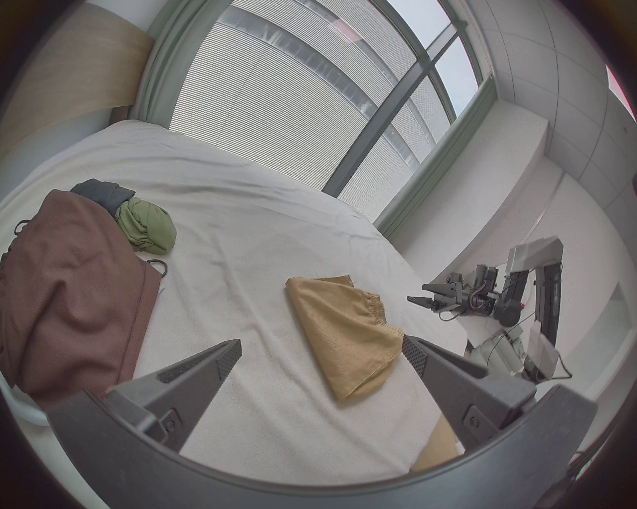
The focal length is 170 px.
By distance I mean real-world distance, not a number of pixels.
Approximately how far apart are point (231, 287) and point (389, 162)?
1.77 metres

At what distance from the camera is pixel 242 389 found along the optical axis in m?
0.17

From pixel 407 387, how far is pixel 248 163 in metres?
1.18

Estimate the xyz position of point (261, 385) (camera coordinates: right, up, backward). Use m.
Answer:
(-0.078, -0.176, -0.191)

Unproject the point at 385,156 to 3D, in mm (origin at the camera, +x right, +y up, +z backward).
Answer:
(629, 937, -1428)

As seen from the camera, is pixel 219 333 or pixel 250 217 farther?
pixel 250 217

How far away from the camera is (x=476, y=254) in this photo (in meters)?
1.78

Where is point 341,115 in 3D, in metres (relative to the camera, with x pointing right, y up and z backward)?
(0.179, 1.105, -1.119)

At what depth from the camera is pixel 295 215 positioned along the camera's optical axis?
0.67m

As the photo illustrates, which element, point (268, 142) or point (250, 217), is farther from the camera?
point (268, 142)

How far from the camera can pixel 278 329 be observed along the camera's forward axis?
0.898 feet

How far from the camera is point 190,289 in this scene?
0.754 ft

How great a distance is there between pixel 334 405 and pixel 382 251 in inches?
36.26

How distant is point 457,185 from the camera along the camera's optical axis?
5.231ft

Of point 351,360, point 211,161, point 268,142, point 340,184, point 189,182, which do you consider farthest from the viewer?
point 340,184

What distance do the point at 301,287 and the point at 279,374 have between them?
0.538 ft

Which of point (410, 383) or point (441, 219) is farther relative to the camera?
point (441, 219)

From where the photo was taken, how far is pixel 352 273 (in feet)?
1.85

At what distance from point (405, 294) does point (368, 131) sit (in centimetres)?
135.7

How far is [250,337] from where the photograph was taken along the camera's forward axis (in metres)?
0.24

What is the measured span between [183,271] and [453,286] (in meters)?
0.55

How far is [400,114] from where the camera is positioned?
1179mm

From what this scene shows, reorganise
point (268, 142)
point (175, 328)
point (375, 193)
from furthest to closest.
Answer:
point (375, 193)
point (268, 142)
point (175, 328)
